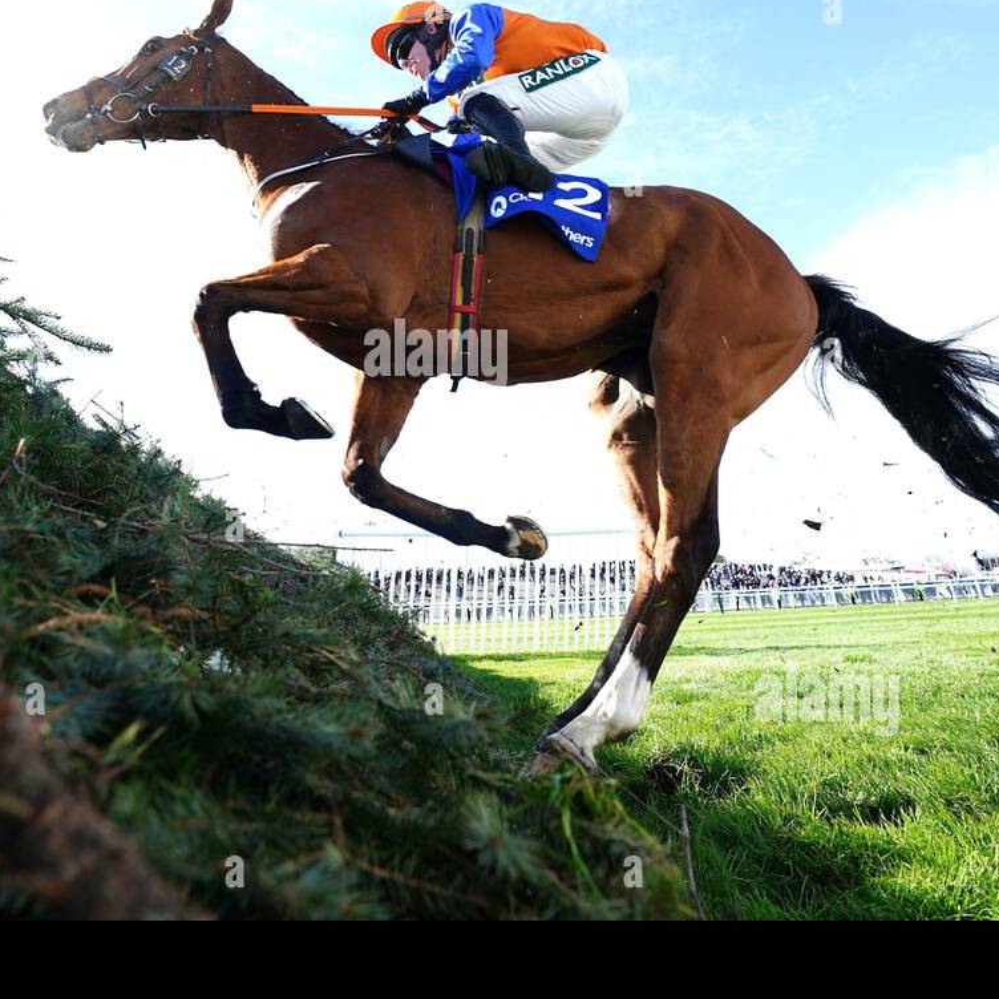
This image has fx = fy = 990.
Prompt: From the camera, how far is the bridle at (210, 105), in m?
Response: 2.58 meters

Prompt: The bay horse at (561, 318) — depth, in m?
Response: 2.37 meters

